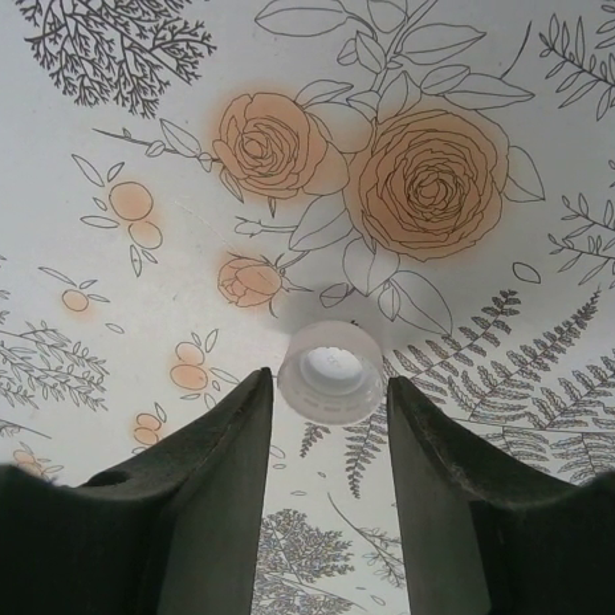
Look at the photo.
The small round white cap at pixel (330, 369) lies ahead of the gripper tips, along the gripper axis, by 0.5 centimeters.
